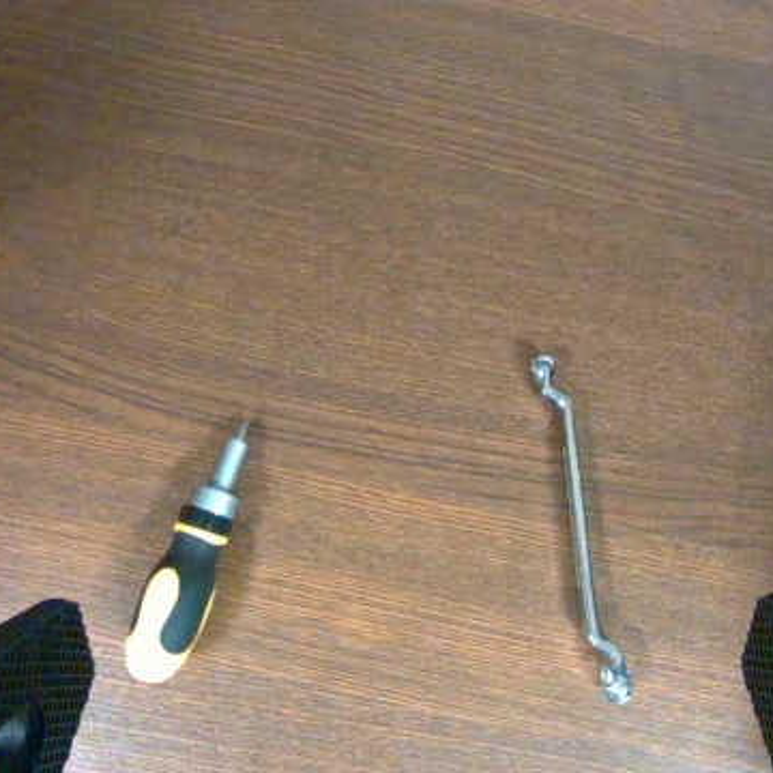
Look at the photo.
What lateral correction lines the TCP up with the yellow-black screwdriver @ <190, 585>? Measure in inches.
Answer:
Roughly 3.9 in to the left for the yellow-black screwdriver @ <190, 585>.
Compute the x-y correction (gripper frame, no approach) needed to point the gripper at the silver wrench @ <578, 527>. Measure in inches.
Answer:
The in-plane displacement from the gripper axis to the silver wrench @ <578, 527> amounts to 2.9 in to the right and 5.2 in down.
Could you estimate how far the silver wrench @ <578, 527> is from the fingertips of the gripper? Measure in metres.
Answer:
The silver wrench @ <578, 527> is 0.248 m away.
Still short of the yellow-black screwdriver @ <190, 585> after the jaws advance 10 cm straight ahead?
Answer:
Yes.
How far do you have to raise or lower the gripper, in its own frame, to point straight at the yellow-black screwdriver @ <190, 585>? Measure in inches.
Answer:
For the arm to point straight at the yellow-black screwdriver @ <190, 585>, its up/down shift in the gripper's own frame is 5.3 in down.
